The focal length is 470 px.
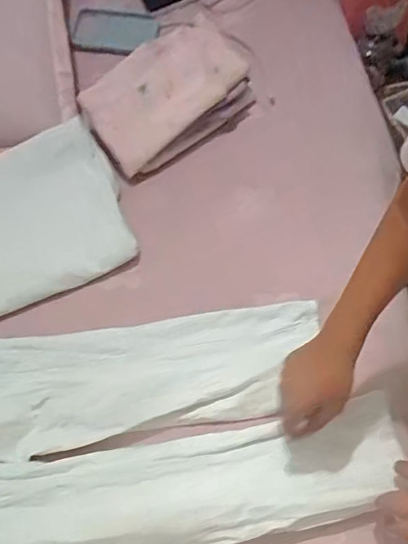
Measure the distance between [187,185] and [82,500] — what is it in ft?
1.752

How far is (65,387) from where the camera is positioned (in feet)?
2.295

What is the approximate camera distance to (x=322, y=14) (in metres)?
0.980

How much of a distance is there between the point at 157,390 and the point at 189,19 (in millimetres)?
632

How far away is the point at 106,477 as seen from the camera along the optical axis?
2.009ft

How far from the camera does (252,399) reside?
644mm

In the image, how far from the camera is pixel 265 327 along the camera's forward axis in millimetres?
719

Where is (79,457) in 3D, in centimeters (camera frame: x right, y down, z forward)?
(-17.4, 26.5, 63.6)

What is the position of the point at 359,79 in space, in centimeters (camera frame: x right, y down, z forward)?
(28.5, -31.8, 94.6)

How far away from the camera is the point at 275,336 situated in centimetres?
71.0

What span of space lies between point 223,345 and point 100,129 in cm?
40.1

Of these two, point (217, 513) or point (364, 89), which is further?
point (364, 89)

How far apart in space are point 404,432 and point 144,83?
0.678 m

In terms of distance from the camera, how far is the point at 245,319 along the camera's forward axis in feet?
2.381

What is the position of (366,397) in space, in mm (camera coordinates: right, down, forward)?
(226, 177, 615)

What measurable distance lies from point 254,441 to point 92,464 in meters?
0.230

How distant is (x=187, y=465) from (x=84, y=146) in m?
0.534

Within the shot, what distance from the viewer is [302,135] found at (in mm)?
915

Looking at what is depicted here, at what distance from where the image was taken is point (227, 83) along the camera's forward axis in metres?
0.844
